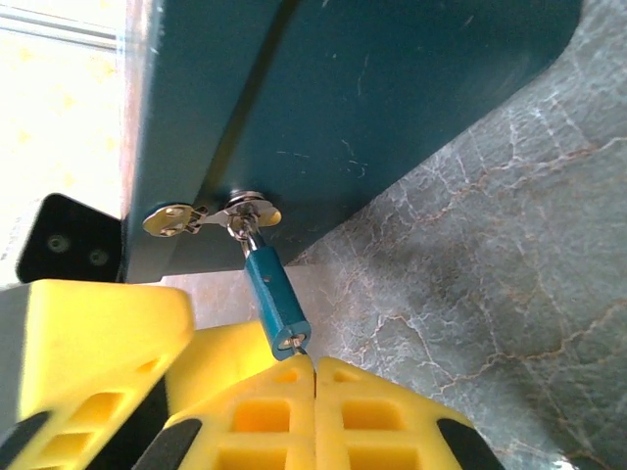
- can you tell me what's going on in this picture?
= a yellow gripper is reaching up to a small teal padlock that hangs from the metal latch of a dark teal box.
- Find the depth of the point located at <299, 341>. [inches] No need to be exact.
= 4
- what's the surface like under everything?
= it's a grey, marble-look surface with pale and brownish veins running through it.
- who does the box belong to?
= i can't tell who owns it just from a photo.
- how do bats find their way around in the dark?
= many of them make high-pitched calls and listen for the echoes.
